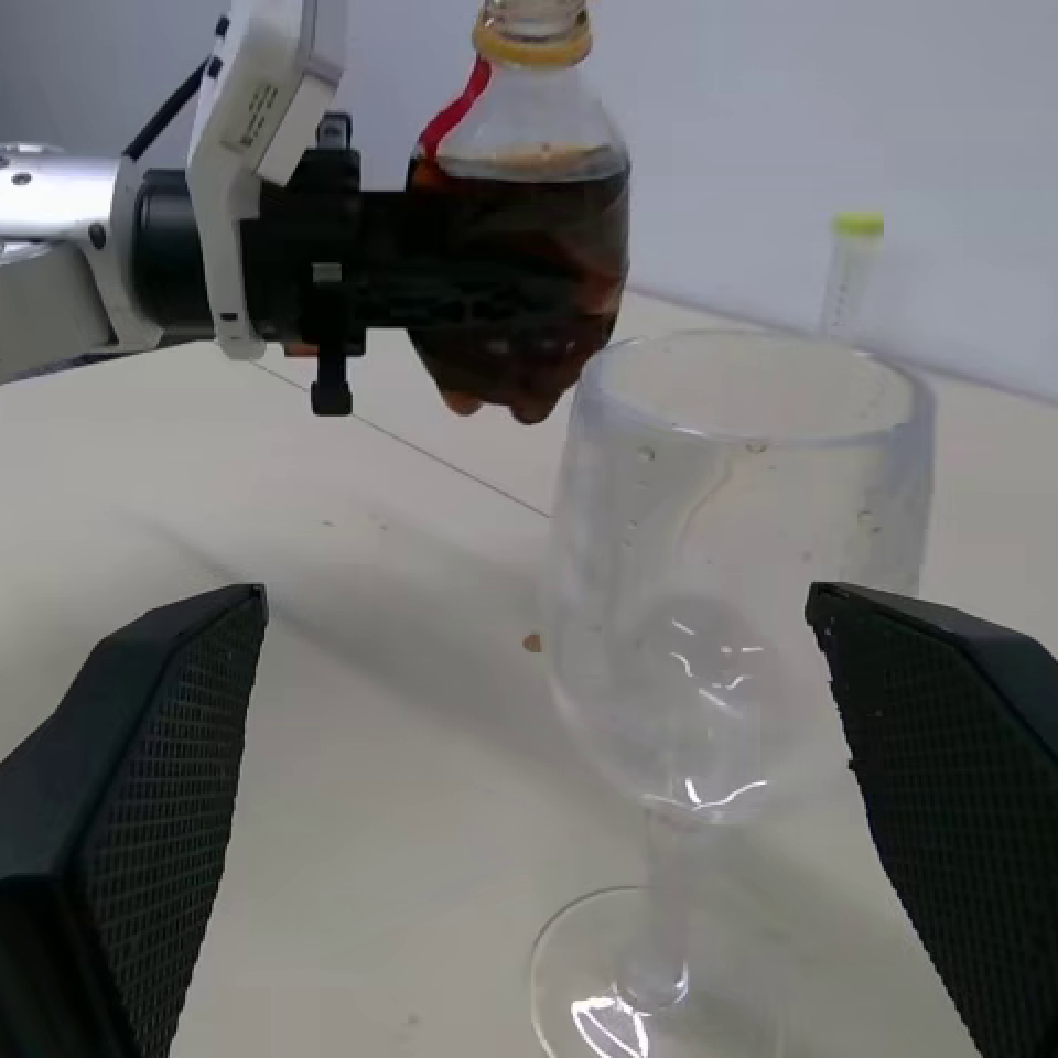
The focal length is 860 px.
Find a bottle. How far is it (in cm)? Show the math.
Position in the image: (527, 155)
Endpoints: (441, 211), (627, 211)
Span in the image = 627 − 441 = 186 px
True span ≈ 5.3 cm
Distance from the camera = focal length × true span / span in the image = 860 × 5.3 / 186 = 24.5 cm
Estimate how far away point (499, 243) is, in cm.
24.5
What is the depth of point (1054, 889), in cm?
6.3
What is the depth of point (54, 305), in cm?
26.0
